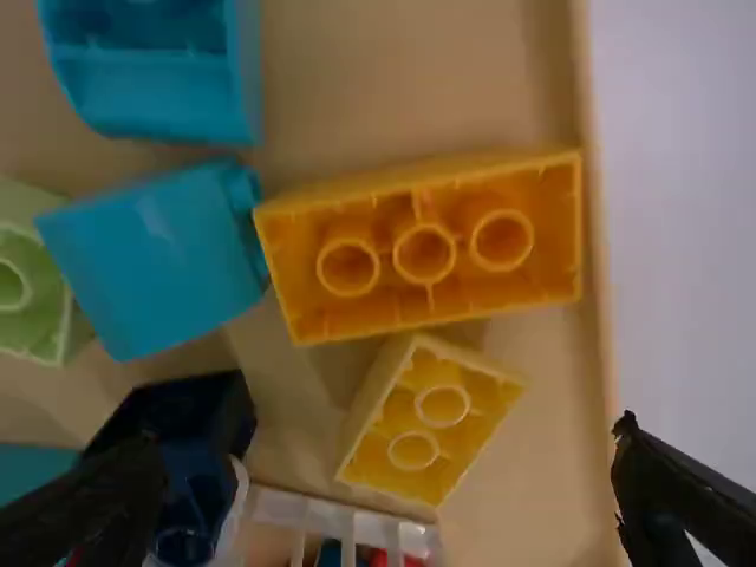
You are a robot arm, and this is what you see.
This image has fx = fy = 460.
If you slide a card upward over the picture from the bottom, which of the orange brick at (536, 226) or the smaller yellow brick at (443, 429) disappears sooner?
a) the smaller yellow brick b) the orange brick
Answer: a
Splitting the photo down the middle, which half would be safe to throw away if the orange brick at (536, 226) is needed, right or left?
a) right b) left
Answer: b
